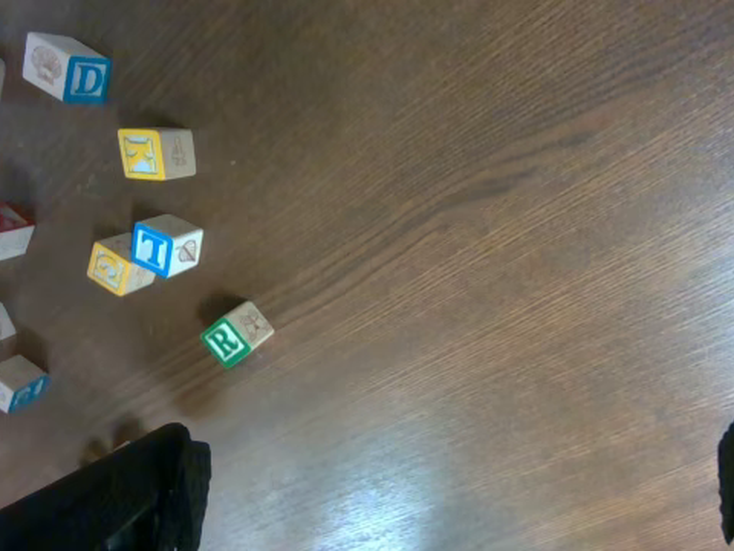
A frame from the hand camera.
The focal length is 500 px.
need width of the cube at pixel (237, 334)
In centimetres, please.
roughly 4.2 centimetres

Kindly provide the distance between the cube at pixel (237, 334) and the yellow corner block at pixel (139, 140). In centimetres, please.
roughly 13.7 centimetres

